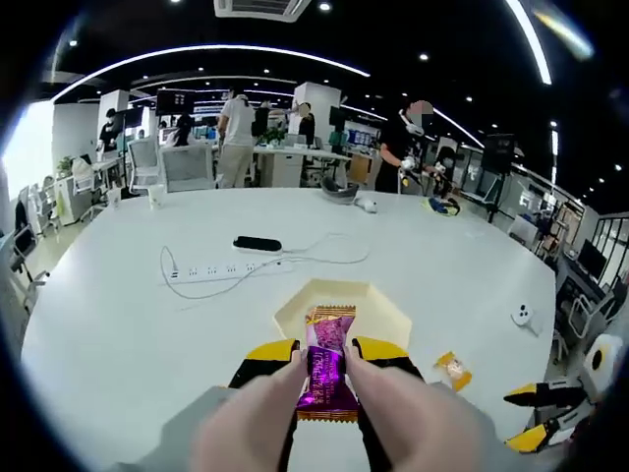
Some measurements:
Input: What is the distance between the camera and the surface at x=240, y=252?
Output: 17.9 inches
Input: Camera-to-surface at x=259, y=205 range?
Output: 28.4 inches
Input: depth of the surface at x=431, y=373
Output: 9.7 inches
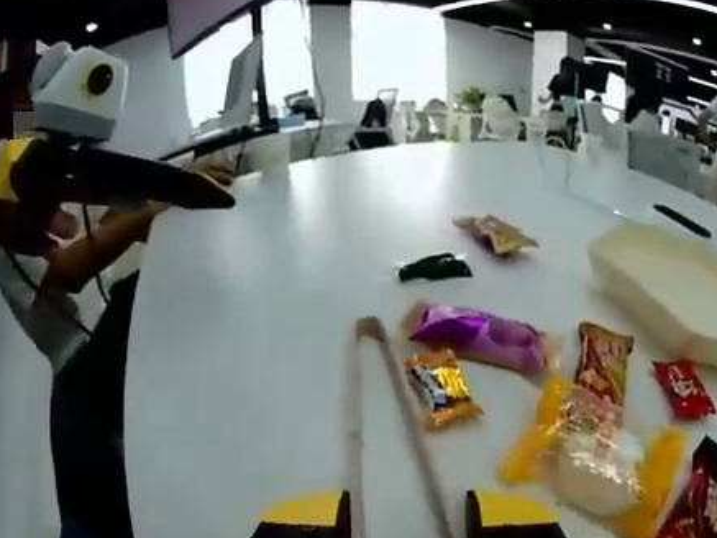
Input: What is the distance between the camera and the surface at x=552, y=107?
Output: 141.6 inches
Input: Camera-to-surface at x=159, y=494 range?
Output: 4.4 inches
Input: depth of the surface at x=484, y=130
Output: 131.5 inches
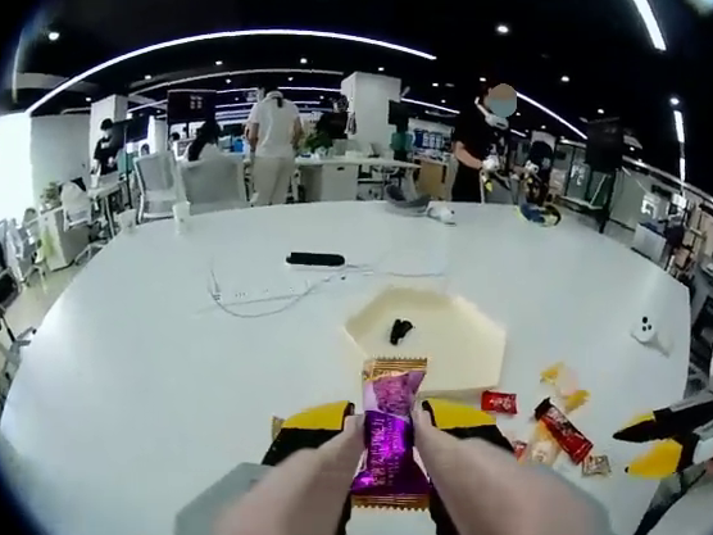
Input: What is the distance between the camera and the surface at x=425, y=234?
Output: 29.9 inches
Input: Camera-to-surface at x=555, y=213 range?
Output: 44.5 inches
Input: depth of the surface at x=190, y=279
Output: 18.3 inches
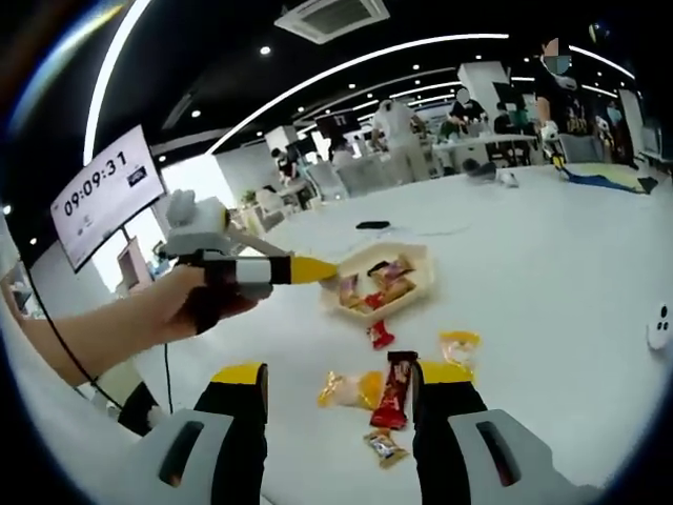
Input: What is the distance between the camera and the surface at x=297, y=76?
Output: 120.6 inches
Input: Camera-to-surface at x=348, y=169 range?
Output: 74.5 inches
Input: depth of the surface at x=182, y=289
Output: 6.9 inches
